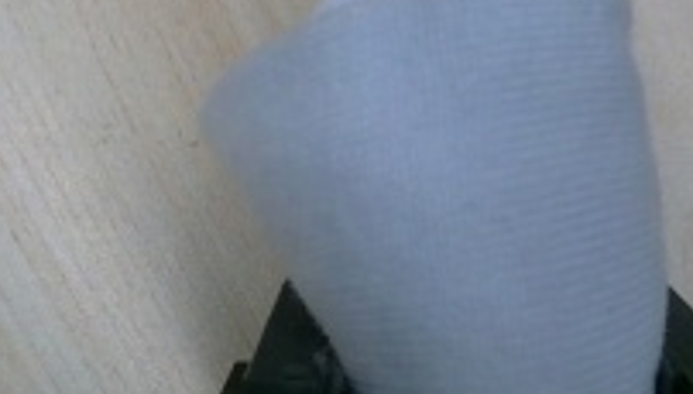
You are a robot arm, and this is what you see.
what depth is the rolled white cloth at (485, 210) at
A rough figure will do. Spell it out.
Seven centimetres.
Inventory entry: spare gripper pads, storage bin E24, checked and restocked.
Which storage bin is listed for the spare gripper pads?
Bin E24
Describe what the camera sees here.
A pale bluish-grey item with a fine ribbed texture fills much of the view, close to the camera. Dark gripper parts show at the bottom on either side of it. Behind it is a light surface with a wood-like grain.
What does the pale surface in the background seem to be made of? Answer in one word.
Wood
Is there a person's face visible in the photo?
No, there is no face in view.
